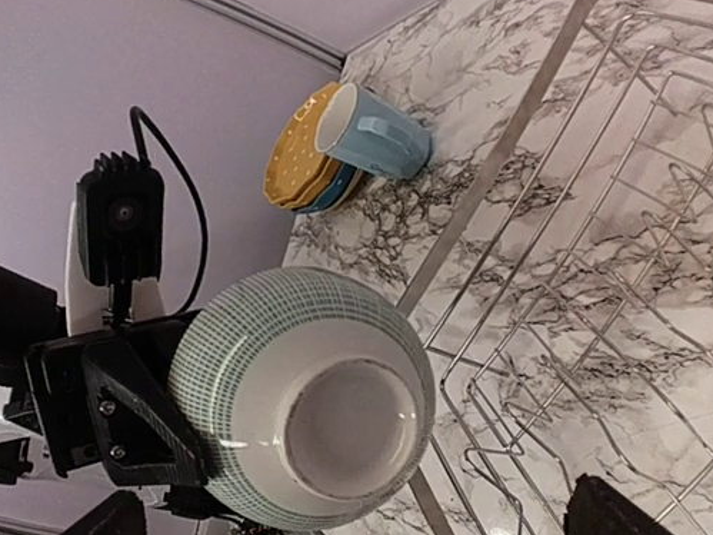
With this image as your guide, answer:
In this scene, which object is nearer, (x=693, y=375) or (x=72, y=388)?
(x=72, y=388)

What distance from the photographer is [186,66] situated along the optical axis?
2.605 ft

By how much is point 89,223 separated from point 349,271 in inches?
17.87

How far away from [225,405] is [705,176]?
1.009ft

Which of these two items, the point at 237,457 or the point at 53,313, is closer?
the point at 237,457

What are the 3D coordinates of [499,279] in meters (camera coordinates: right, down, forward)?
(0.119, 0.010, 0.400)

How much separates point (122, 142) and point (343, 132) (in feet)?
1.542

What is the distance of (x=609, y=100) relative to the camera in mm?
343

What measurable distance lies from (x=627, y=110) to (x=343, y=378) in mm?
313

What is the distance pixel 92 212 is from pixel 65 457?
115 mm

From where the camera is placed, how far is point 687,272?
259 mm

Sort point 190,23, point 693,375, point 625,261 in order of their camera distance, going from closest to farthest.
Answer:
1. point 693,375
2. point 625,261
3. point 190,23

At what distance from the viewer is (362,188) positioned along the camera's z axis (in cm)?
65.8

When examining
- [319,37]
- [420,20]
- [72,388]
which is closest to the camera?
[72,388]

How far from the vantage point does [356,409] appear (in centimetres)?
15.8

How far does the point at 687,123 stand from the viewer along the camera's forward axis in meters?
0.278

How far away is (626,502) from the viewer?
0.077 m

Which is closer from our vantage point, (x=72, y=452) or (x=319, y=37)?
(x=72, y=452)

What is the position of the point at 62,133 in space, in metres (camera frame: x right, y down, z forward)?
(-0.484, -0.221, 0.692)

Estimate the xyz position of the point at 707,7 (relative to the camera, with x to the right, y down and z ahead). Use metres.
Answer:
(0.266, -0.196, 0.270)

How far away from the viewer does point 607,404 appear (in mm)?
282

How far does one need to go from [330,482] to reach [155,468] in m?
0.071

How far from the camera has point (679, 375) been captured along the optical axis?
246 mm
